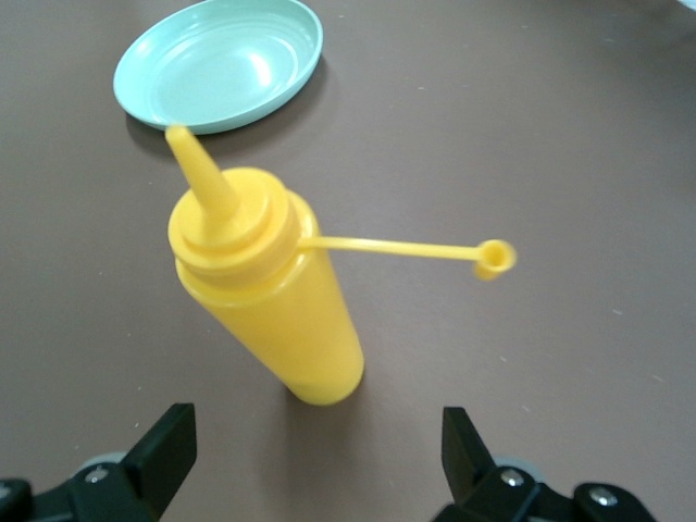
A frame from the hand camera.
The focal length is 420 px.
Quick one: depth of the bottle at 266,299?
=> Roughly 12.2 cm.
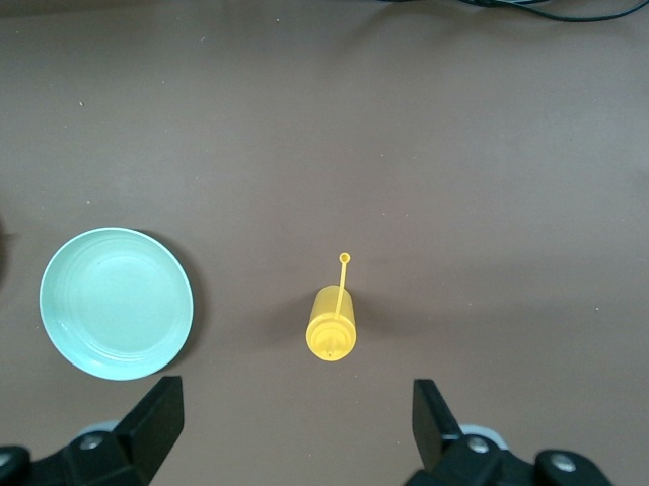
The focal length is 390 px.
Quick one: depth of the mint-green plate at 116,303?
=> Roughly 51.6 cm.
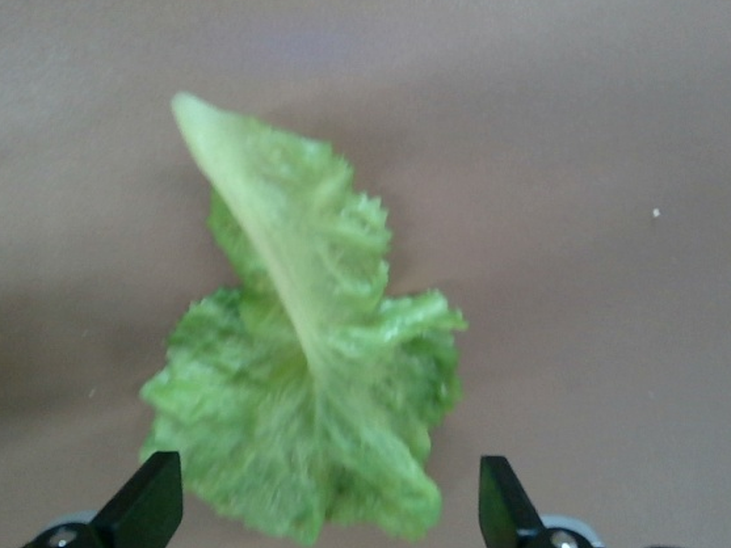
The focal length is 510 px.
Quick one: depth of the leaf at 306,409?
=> Roughly 17.4 cm.
